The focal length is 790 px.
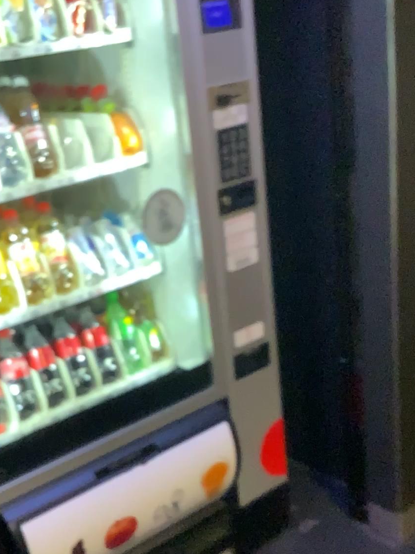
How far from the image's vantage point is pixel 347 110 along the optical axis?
1918 mm

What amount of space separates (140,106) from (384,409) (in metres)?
0.96

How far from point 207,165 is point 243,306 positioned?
0.35 metres

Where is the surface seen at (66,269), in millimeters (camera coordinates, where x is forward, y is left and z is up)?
(1862, 331, 18)

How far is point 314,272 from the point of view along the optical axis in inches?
89.9

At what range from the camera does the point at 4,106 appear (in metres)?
1.80

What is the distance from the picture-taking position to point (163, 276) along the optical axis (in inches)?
79.4

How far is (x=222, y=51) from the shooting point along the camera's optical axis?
1.83 meters

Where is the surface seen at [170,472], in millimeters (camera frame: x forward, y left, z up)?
(1808, 85, -451)

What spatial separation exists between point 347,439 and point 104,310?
0.79 metres

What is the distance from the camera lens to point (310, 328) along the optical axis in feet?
7.71

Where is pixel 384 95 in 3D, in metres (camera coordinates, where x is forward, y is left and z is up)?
(1.84, -0.39, 0.40)

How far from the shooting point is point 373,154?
187 cm

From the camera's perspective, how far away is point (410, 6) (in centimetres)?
188

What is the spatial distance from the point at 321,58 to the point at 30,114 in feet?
2.49

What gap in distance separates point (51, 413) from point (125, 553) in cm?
38

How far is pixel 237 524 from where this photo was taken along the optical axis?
217 cm
